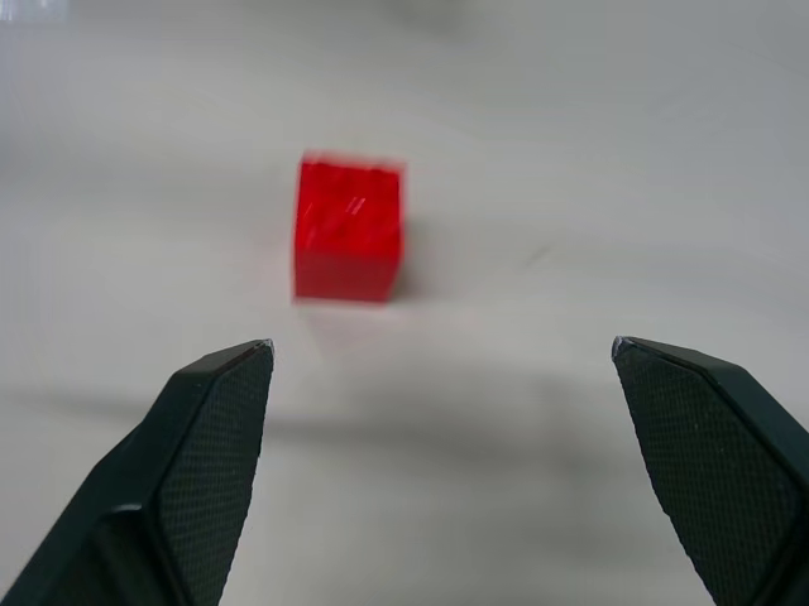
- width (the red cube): 3.0 cm.
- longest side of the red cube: 4.3 cm.
